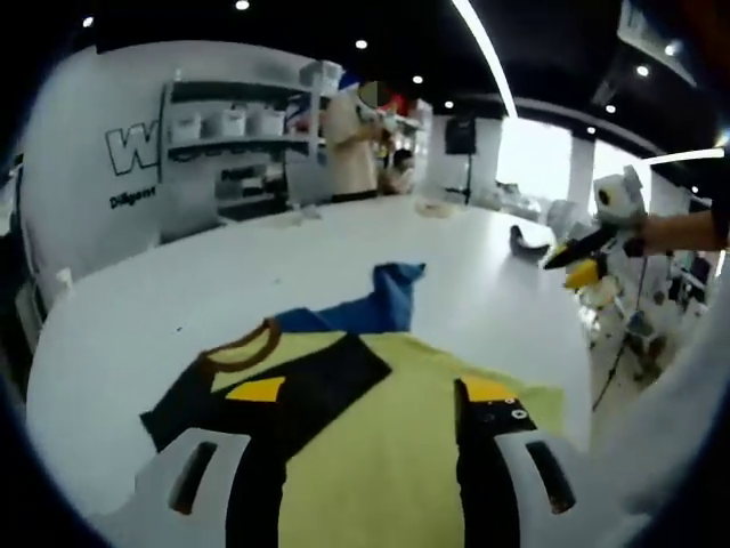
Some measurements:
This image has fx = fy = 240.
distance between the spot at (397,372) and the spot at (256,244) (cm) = 42
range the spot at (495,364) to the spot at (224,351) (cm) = 34
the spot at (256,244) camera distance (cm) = 50
